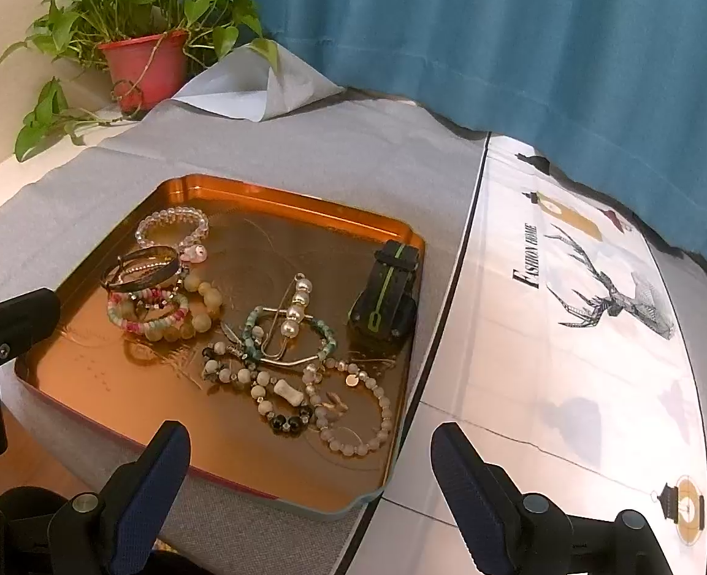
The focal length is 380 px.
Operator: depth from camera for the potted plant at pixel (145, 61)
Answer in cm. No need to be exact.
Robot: ~42 cm.
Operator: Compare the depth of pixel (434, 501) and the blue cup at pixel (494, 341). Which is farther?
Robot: Not visible.
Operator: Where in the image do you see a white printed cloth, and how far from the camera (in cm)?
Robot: (584, 367), 27 cm
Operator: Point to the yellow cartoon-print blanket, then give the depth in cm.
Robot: No yellow cartoon-print blanket in view.
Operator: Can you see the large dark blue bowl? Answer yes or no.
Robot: No.
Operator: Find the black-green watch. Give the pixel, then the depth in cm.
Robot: (384, 294), 21 cm
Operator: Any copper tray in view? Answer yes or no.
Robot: Yes.
